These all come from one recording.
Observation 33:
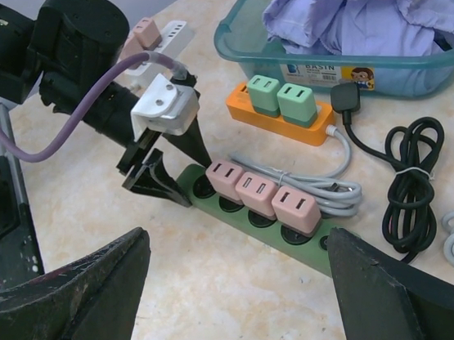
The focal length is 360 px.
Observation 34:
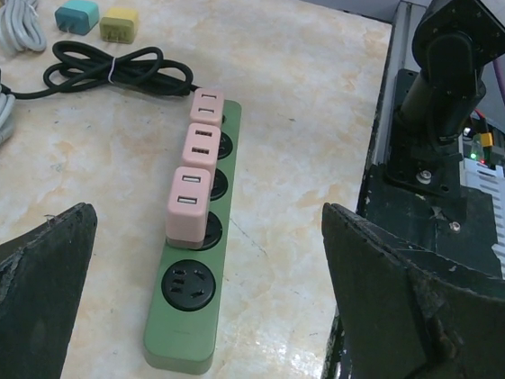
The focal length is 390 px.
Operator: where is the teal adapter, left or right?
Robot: left
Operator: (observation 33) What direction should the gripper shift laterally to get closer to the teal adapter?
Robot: right
